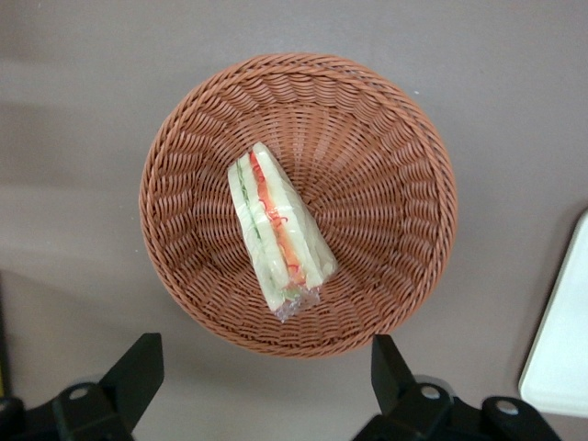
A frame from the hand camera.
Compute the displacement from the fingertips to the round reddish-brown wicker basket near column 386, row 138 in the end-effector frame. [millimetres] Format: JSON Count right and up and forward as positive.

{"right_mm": 98, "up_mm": 104, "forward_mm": 192}

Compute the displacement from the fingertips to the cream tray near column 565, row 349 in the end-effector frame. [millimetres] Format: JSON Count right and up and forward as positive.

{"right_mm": 327, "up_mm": -133, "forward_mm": 230}

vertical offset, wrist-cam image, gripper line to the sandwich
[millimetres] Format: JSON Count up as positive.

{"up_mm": 27}

